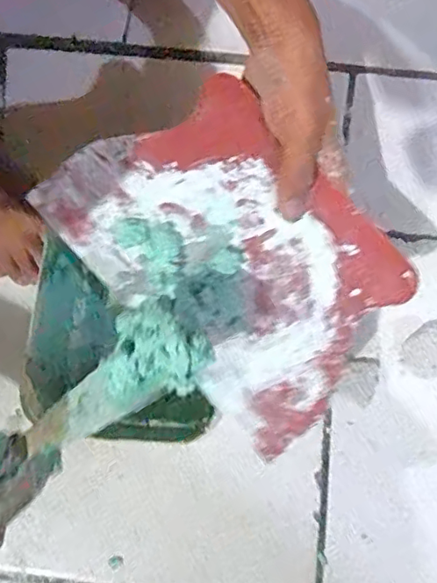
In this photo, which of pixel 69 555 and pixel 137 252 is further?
pixel 69 555

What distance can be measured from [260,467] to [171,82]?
325mm

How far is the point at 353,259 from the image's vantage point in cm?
34.5

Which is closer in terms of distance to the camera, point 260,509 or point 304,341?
point 304,341

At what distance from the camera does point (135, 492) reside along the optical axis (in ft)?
1.497

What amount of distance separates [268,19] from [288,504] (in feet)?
1.141

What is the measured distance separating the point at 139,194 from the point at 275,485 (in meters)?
0.253

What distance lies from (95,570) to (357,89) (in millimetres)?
433

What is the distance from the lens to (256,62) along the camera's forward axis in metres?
0.341

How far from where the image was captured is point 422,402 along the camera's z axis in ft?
1.510

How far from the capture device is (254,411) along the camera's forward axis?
0.350m

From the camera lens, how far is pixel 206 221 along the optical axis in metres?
0.345

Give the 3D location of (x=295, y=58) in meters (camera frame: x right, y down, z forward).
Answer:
(0.047, -0.141, 0.332)

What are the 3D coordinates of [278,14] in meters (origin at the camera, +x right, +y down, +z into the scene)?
(0.036, -0.167, 0.328)

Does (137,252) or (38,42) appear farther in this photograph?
(38,42)

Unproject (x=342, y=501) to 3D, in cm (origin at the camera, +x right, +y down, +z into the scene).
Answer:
(9.4, 15.8, 44.7)

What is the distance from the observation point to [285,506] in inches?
17.76

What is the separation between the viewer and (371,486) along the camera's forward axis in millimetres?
448

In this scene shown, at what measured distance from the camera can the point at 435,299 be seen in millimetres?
473

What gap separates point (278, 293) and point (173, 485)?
0.644 feet

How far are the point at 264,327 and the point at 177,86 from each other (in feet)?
0.801
